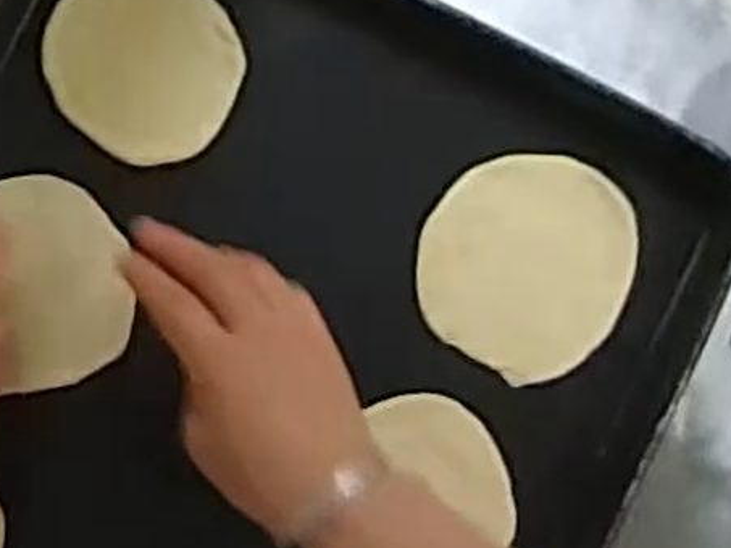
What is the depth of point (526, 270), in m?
0.620
